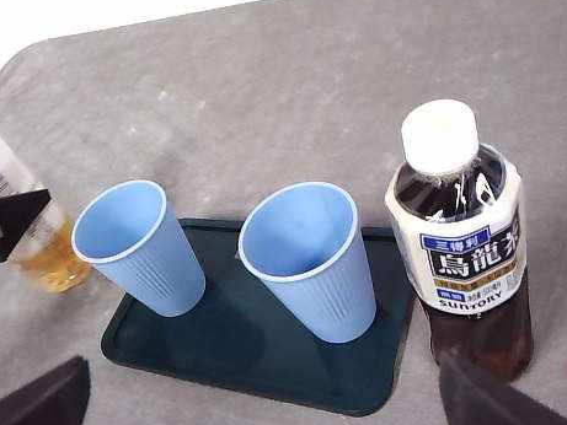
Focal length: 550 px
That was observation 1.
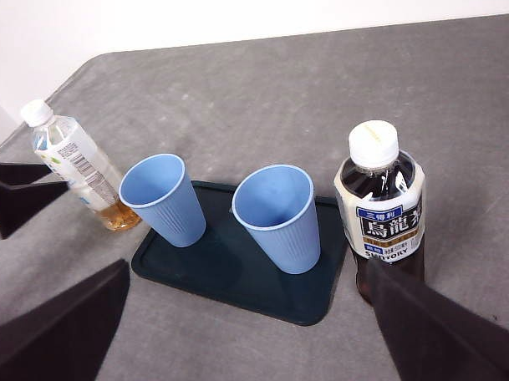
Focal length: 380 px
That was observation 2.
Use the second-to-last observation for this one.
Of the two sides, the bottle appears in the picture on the right.
